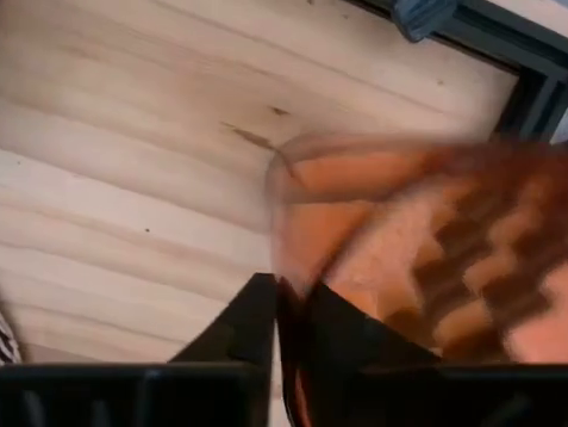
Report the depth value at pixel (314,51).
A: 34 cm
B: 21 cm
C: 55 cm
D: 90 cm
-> B
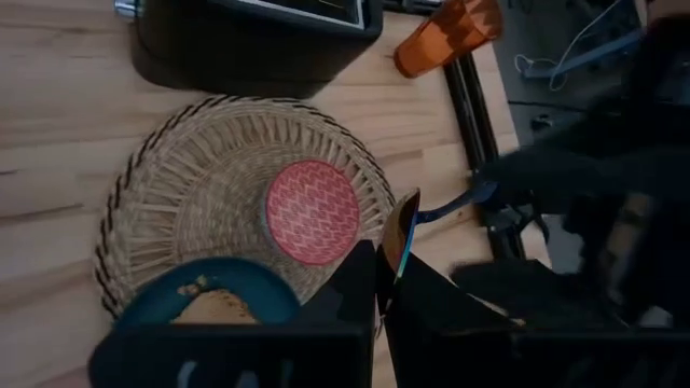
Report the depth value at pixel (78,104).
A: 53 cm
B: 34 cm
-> B
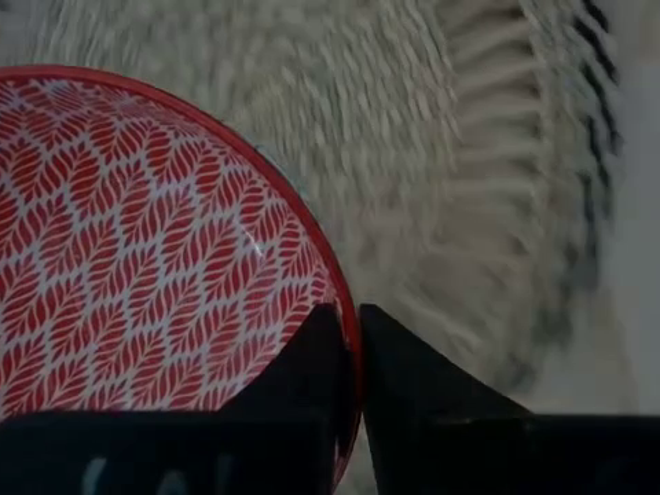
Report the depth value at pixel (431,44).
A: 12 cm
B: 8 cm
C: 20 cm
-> C
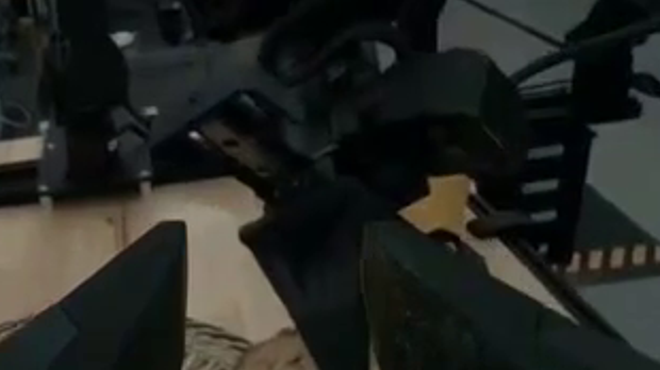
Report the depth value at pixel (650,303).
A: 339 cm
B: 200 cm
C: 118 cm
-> B
